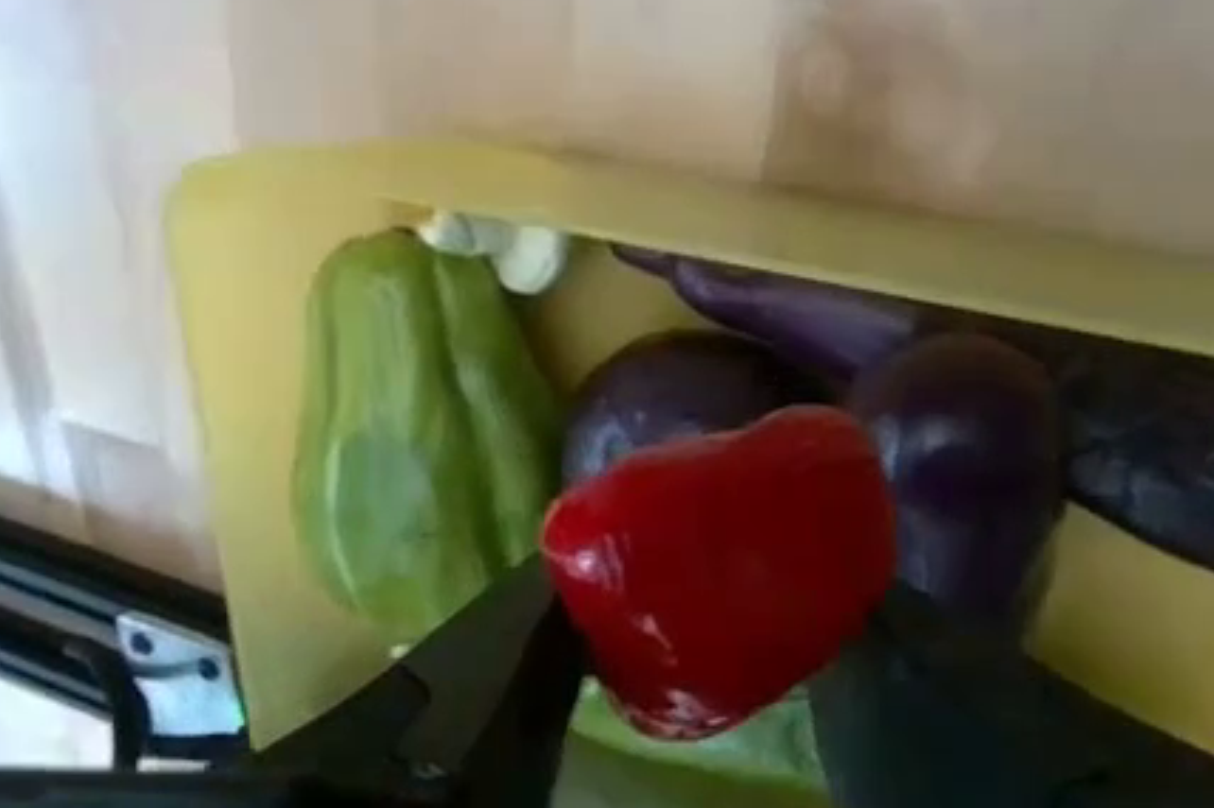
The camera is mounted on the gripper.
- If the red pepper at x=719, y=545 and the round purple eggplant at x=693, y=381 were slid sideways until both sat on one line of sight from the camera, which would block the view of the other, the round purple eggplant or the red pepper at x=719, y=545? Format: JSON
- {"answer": "the red pepper"}
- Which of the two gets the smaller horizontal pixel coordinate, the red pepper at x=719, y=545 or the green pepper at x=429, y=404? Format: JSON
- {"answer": "the green pepper"}
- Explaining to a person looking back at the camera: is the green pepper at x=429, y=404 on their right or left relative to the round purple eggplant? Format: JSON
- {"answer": "right"}
